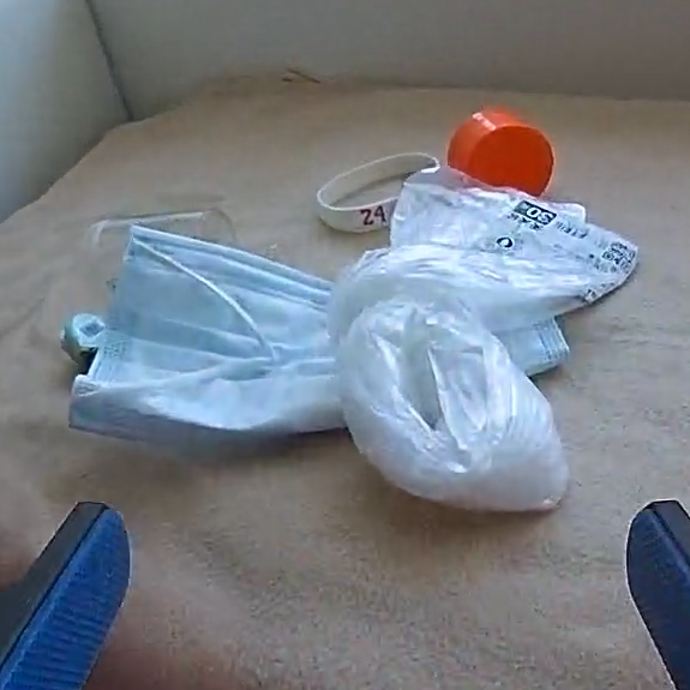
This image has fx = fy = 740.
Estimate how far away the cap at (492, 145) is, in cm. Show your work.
Real size ≈ 5.0 cm
Edge pixels: (457, 128), (552, 175)
Size in the image = sqrt((552 - 457)^2 + (175 - 128)^2) = 106 px
Depth = focal length * real size / size in the image = 740 * 5.0 / 106 = 34.9 cm
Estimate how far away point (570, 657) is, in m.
0.16
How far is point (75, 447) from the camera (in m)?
0.27
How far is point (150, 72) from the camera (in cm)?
68.8
